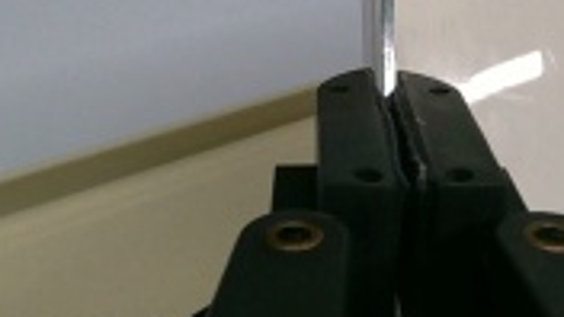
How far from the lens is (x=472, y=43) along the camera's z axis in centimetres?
14.8

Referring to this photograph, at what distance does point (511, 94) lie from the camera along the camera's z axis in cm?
14.9

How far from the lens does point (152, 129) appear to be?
9.00 inches

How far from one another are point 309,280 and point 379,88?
0.160 feet

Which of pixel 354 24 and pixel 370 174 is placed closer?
pixel 370 174

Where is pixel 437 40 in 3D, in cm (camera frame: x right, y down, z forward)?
(3.3, -2.5, 14.5)

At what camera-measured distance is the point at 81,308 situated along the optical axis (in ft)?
0.658

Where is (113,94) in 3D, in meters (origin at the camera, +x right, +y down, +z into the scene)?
(-0.058, -0.022, 0.246)

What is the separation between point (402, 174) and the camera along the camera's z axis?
0.290ft

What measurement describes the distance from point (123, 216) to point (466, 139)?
0.493 ft

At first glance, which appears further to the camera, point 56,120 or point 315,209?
point 56,120

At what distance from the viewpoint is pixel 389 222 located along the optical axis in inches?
3.24

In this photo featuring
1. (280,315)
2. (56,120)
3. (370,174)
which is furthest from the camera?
(56,120)

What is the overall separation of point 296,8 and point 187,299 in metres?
0.143

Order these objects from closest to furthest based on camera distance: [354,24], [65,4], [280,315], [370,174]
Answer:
[280,315] → [370,174] → [65,4] → [354,24]

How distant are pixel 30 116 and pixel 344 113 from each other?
0.160 m

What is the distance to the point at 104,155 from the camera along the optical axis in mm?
220

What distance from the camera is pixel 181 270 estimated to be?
0.707 feet

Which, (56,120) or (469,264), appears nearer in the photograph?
(469,264)

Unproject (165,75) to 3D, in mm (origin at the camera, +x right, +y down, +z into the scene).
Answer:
(-42, -31, 258)

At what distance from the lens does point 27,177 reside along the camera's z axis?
20.8 cm

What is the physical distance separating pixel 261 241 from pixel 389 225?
17mm

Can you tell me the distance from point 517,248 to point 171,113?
192 mm
